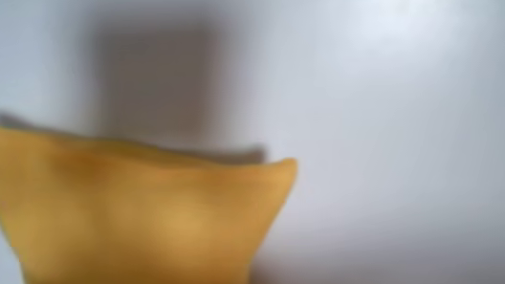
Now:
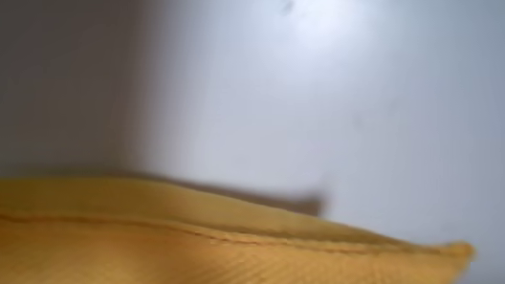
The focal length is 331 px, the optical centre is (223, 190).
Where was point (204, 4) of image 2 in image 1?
[252, 35]
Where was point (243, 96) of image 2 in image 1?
[281, 100]
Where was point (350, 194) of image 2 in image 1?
[377, 186]
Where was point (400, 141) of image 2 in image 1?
[426, 142]
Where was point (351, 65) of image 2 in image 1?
[374, 76]
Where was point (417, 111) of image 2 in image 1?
[442, 116]
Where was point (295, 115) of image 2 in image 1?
[324, 116]
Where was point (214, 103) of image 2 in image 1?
[259, 106]
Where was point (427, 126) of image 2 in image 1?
[454, 130]
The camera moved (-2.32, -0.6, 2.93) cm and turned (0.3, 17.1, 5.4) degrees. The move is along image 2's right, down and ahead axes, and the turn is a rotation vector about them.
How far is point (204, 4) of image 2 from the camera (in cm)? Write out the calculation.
Same point in image 1: (252, 35)
Lens distortion: small
With the camera's turn undone = (252, 35) rotated by (-0.3, -17.1, -5.4) degrees = (137, 36)
Shift in x = 137 - 204 = -67 px
Pixels from centre = 137 - 223 = -86 px
Depth = (focal length × move right - pixels from centre × move ahead) / shift = (331 × (-2.32) - (-86) × 2.93) / (-67) = (-767.92 - (-251.98)) / (-67) = -515.94 / (-67) = 7.7 cm
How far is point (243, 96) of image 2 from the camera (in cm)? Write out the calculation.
Same point in image 1: (281, 100)
Lens distortion: small
With the camera's turn undone = (281, 100) rotated by (-0.3, -17.1, -5.4) degrees = (173, 102)
Shift in x = 173 - 243 = -70 px
Pixels from centre = 173 - 223 = -50 px
Depth = (focal length × move right - pixels from centre × move ahead) / shift = (331 × (-2.32) - (-50) × 2.93) / (-70) = (-767.92 - (-146.5)) / (-70) = -621.42 / (-70) = 8.9 cm
